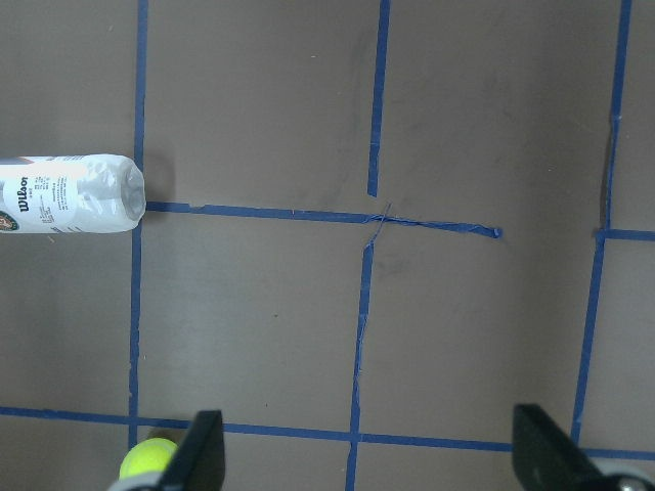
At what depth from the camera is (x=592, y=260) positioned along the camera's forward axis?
49.2 centimetres

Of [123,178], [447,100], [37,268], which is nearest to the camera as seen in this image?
[123,178]

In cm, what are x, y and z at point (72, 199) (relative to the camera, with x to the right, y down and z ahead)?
(-22.9, -4.2, 42.4)

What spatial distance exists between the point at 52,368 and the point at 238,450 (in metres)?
0.224

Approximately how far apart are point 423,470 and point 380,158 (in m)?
0.343

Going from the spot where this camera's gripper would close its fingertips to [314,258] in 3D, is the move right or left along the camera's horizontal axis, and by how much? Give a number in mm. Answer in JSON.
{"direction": "left", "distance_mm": 27}

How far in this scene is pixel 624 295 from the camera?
49.5 centimetres

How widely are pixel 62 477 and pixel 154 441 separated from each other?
135 mm

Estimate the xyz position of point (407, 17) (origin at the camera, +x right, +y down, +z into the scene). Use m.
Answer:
(0.078, -0.227, 0.469)

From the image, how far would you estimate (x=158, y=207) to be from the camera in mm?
498

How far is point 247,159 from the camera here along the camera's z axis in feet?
1.605

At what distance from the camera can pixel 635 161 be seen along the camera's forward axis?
479mm

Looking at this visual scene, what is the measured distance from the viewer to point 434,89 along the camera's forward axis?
476 millimetres

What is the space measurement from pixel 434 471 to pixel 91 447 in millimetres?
383

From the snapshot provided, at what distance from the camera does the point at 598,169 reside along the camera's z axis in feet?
1.578

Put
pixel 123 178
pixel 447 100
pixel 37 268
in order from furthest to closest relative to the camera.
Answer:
pixel 37 268 → pixel 447 100 → pixel 123 178

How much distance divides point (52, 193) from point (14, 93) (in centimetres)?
15.0

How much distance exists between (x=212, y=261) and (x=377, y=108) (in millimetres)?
232

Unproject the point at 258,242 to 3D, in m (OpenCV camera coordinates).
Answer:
(-0.074, -0.005, 0.499)

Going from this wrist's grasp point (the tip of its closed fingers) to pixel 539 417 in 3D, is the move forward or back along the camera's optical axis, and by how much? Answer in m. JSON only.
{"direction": "back", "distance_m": 0.027}

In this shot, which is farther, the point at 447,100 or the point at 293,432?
the point at 293,432

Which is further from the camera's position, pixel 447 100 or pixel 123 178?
pixel 447 100

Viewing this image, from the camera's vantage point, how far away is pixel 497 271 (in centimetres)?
49.6

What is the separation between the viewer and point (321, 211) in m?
0.493

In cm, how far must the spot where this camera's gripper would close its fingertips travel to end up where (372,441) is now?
39.4

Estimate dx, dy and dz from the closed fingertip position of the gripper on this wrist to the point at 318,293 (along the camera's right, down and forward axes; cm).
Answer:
(-2.3, -0.9, 34.3)

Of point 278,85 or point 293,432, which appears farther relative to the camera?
point 293,432
